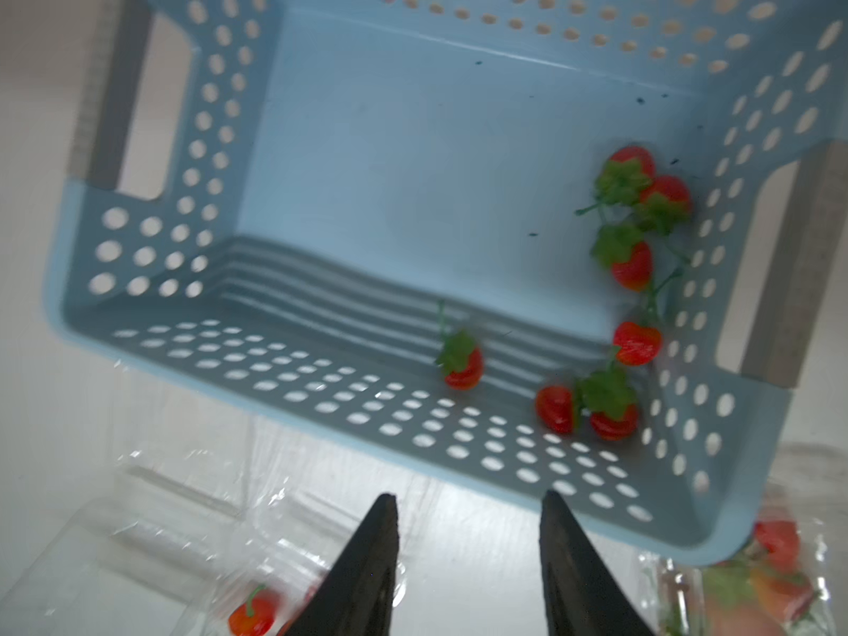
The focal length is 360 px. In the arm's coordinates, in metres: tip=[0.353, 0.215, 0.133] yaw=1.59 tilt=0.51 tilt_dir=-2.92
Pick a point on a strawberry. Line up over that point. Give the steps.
Strawberry: pixel (557, 409)
Where the gripper would land: (471, 447)
Gap right in the picture ≈ 0.043 m
Gap up in the picture ≈ 0.007 m
Picture right, in the arm's axes = (cos(yaw), sin(yaw)) = (cos(1.59), sin(1.59)) = (-0.019, 1.000)
Picture up, in the arm's axes = (-sin(yaw), cos(yaw)) = (-1.000, -0.019)
Move = gap right × picture right + gap up × picture up = 0.043 × (-0.019, 1.000) + 0.007 × (-1.000, -0.019) = (-0.008, 0.043) m
New position = tip + move = (0.353, 0.215) + (-0.008, 0.043) = (0.345, 0.258) m
Length of the move = √((-0.008)² + 0.043²) = 0.044 m
Lined up before moving (within 0.02 m)? 0.044 ≥ 0.02, so no
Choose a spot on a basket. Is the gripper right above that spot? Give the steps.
Basket: pixel (395, 142)
Where the gripper would land: (471, 447)
Gap right in the picture ≈ -0.052 m
Gap up in the picture ≈ 0.155 m
Picture right, in the arm's axes = (cos(yaw), sin(yaw)) = (cos(1.59), sin(1.59)) = (-0.019, 1.000)
Picture up, in the arm's axes = (-sin(yaw), cos(yaw)) = (-1.000, -0.019)
Move = gap right × picture right + gap up × picture up = -0.052 × (-0.019, 1.000) + 0.155 × (-1.000, -0.019) = (-0.154, -0.055) m
New position = tip + move = (0.353, 0.215) + (-0.154, -0.055) = (0.199, 0.160) m
Length of the move = √((-0.154)² + (-0.055)²) = 0.164 m
Lined up (within 0.02 m)? 0.164 ≥ 0.02, so no
